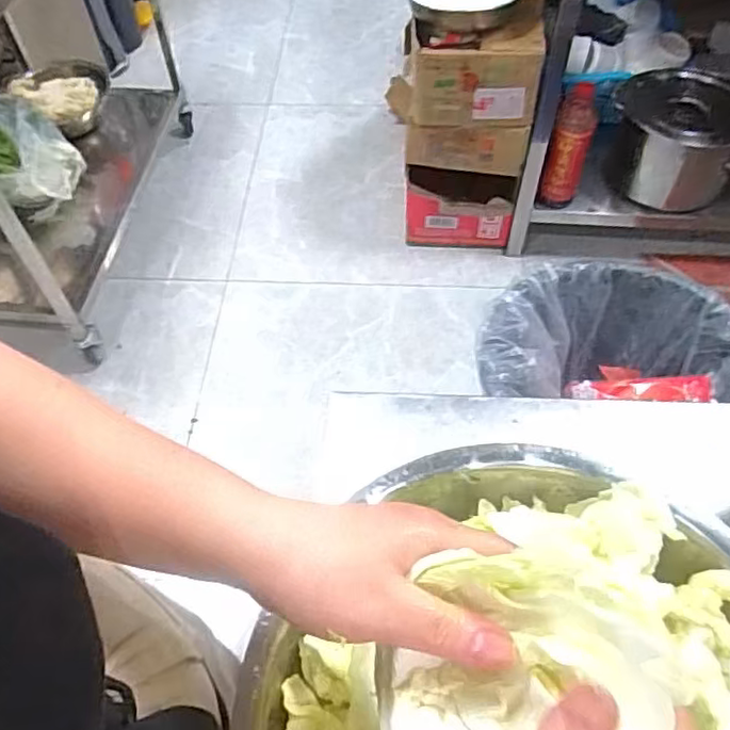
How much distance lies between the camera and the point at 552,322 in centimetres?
116.1

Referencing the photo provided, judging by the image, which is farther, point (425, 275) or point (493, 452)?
point (425, 275)

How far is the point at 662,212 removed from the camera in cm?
166.2

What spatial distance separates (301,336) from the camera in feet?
5.458

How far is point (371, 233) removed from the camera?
1.845 meters

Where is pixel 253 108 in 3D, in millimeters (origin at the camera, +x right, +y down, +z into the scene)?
(-379, -869, 2216)

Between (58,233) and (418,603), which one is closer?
(418,603)

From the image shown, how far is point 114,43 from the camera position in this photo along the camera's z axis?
2376 mm

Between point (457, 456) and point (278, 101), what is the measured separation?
80.77 inches

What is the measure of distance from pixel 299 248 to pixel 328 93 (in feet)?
2.325

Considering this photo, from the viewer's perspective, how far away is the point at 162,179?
79.09 inches

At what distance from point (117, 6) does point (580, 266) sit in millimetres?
2017

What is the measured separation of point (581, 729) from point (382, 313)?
151.1cm

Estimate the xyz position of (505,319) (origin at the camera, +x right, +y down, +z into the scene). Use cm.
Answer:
(23.0, -7.5, 108.6)

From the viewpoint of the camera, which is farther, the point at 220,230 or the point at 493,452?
the point at 220,230

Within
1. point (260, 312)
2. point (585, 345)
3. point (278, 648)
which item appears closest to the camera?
point (278, 648)

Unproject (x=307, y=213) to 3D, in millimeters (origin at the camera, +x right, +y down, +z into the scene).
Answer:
(-170, -446, 1934)

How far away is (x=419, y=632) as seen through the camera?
258mm

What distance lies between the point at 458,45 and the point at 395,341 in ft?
2.232

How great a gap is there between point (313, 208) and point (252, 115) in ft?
1.637

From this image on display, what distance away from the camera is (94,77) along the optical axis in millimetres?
1838

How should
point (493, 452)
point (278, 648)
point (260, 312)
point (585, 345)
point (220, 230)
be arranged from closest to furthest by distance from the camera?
point (278, 648), point (493, 452), point (585, 345), point (260, 312), point (220, 230)

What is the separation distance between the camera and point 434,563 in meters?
0.269
